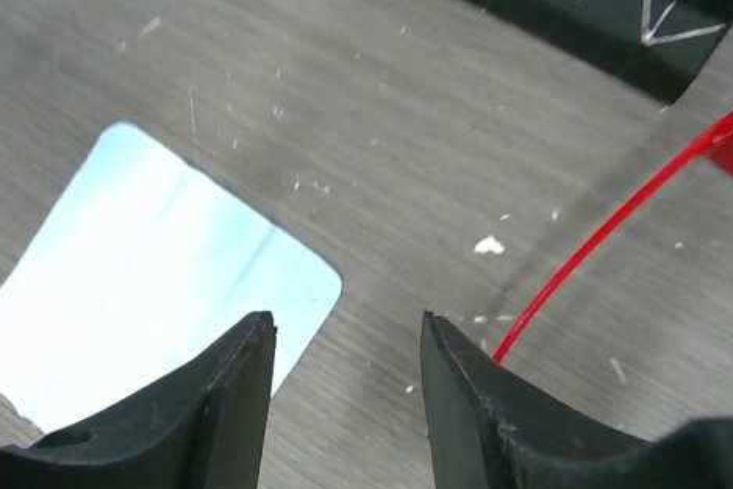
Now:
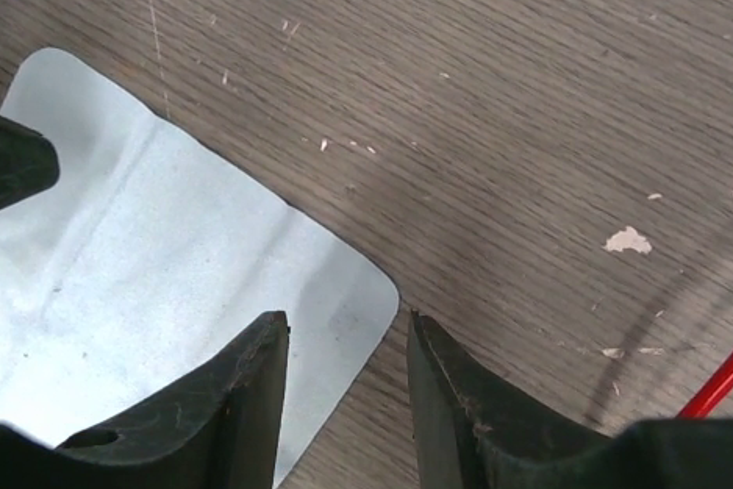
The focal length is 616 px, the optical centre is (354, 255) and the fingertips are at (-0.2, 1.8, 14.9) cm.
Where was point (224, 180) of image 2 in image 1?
[230, 207]
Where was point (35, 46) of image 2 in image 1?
[111, 121]
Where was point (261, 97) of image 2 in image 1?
[258, 155]
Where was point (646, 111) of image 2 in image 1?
[498, 164]
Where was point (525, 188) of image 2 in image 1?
[424, 212]
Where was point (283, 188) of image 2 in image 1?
[268, 212]
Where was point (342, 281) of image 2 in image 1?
[305, 274]
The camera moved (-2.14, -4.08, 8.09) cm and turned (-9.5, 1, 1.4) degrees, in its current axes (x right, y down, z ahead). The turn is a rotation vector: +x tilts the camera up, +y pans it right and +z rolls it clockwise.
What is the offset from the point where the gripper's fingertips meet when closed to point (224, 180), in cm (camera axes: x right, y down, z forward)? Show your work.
Match in image 1: (230, 207)
Lens distortion: small
With the camera's turn undone = (230, 207) rotated by (9.5, -1, -1.4) degrees = (213, 105)
Parallax in y = 105 − 180 = -75 px
Pixels from centre = 105 − 255 = -150 px
Depth = (focal length × move down − pixels from centre × move ahead) / parallax = (616 × (-4.08) − (-150) × 8.09) / (-75) = (-2513.28 − (-1213.5)) / (-75) = -1299.78 / (-75) = 17.3 cm
Right of the camera = (x − centre x) × depth / focal length = (224 − 354) × 17.3 / 616 = -3.7 cm
Down from the camera = (y − centre y) × depth / focal length = (180 − 255) × 17.3 / 616 = -2.1 cm
From the fingertips = (right, down, depth) − fingertips = (-3.7, -2.1, 17.3) − (-0.2, 1.8, 14.9) = (-3.5, -3.9, 2.4) cm
Is that point where the fingertips would close? no
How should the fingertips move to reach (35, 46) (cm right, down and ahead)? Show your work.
Match in image 1: (111, 121)
Lens distortion: small
With the camera's turn undone = (111, 121) rotated by (9.5, -1, -1.4) degrees = (81, 14)
Parallax in x = 81 − 35 = 46 px
Pixels from centre = 81 − 354 = -273 px
Depth = (focal length × move right − pixels from centre × move ahead) / parallax = (616 × (-2.14) − (-273) × 8.09) / 46 = (-1318.24 − (-2208.57)) / 46 = 890.33 / 46 = 19.4 cm
Right of the camera = (x − centre x) × depth / focal length = (35 − 354) × 19.4 / 616 = -10.0 cm
Down from the camera = (y − centre y) × depth / focal length = (46 − 255) × 19.4 / 616 = -6.6 cm
From the fingertips = (right, down, depth) − fingertips = (-10.0, -6.6, 19.4) − (-0.2, 1.8, 14.9) = (-9.8, -8.4, 4.5) cm
Is that point where the fingertips would close? no
